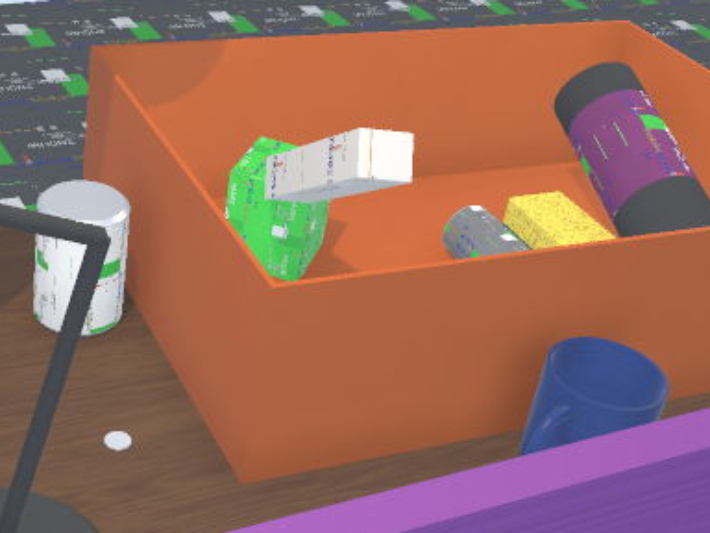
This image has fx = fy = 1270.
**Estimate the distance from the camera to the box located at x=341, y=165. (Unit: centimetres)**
93.5

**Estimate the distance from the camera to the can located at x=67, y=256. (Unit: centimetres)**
98.3

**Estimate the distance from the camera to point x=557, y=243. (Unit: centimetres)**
122.3

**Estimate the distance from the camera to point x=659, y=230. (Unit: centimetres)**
118.7

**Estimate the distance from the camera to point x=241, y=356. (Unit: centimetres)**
88.4

